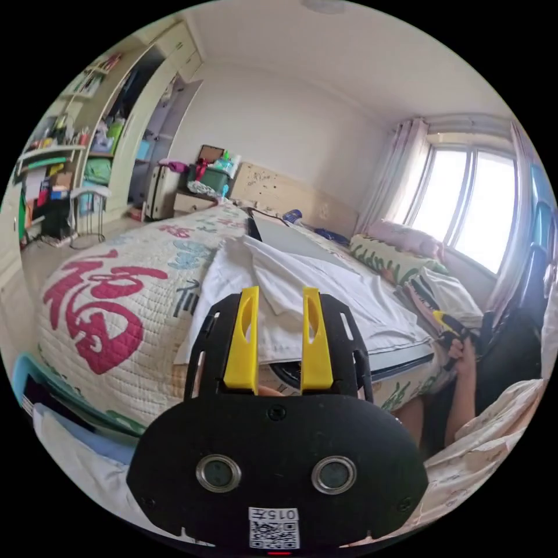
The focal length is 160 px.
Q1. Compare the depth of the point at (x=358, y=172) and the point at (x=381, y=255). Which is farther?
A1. point at (x=358, y=172)

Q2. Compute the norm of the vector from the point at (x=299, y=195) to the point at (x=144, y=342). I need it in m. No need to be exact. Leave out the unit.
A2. 3.5

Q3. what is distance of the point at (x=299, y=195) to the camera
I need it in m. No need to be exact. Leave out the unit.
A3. 3.0

